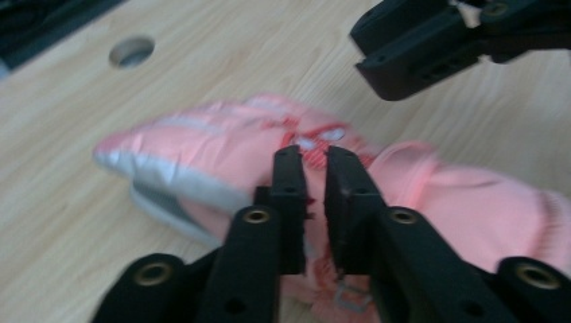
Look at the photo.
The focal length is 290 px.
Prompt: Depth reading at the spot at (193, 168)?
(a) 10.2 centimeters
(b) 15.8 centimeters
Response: a

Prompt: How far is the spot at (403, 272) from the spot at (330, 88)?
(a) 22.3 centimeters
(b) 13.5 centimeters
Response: a

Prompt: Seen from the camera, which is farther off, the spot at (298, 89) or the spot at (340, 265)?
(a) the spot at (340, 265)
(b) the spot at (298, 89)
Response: b

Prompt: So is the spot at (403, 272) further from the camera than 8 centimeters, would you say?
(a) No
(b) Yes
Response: a

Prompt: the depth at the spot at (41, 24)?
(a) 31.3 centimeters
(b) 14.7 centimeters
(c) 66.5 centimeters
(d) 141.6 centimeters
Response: d

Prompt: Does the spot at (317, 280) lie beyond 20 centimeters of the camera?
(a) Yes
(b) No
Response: b

